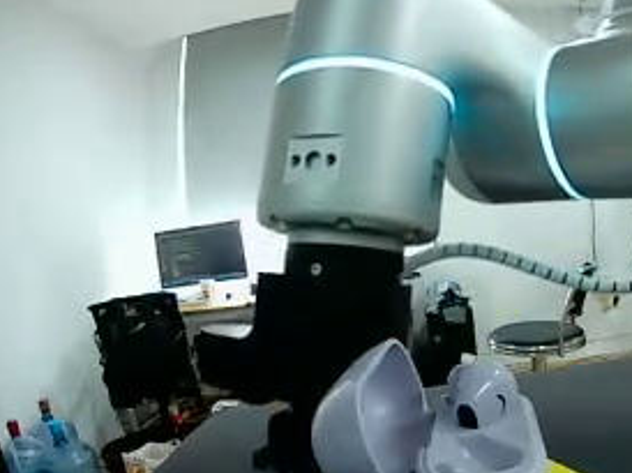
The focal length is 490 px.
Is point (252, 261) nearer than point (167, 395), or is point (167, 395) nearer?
point (167, 395)

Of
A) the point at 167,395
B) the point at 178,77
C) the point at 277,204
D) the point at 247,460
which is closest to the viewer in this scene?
the point at 277,204

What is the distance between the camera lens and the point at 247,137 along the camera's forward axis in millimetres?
3070

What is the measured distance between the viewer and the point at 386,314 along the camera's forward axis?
226 millimetres

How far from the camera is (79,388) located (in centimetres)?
233.2

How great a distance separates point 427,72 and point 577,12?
129.89 inches

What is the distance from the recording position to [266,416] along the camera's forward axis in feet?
2.185

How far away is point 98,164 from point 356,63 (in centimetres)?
291.1

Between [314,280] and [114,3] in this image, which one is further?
[114,3]

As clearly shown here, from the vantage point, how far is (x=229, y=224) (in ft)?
9.436

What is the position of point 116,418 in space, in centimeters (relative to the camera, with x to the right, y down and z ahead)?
(-125.2, 99.0, 257.5)

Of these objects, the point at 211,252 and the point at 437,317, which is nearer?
the point at 437,317

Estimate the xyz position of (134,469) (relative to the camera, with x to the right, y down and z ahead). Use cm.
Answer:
(-75.9, 82.9, 163.0)

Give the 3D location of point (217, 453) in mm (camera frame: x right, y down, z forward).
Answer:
(-135, 253, 548)

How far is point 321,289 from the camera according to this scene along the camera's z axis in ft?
0.745

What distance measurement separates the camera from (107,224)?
281.2cm

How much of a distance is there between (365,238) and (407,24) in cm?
10.7

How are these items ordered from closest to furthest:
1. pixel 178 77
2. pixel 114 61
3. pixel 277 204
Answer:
1. pixel 277 204
2. pixel 114 61
3. pixel 178 77

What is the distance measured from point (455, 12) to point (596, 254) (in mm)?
2872

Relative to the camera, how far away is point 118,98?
2956 millimetres

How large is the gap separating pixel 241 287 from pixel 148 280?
33.10 inches

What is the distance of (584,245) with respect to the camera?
102.68 inches

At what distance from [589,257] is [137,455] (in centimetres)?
265.1
